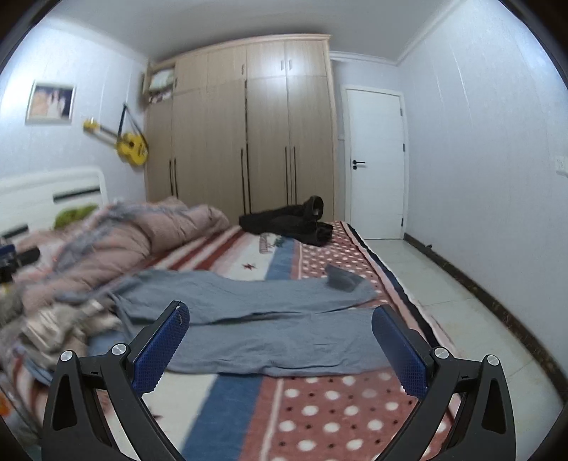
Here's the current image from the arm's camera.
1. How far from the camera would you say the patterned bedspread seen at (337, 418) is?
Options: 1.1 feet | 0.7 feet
0.7 feet
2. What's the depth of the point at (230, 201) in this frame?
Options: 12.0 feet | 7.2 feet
7.2 feet
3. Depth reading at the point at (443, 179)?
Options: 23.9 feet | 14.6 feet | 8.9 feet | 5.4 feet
5.4 feet
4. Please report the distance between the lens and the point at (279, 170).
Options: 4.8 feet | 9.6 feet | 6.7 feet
6.7 feet
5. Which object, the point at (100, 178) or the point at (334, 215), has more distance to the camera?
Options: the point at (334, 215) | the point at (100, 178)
the point at (334, 215)
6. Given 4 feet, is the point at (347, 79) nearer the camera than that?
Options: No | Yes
No
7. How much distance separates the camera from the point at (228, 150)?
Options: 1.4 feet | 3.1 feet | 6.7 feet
6.7 feet
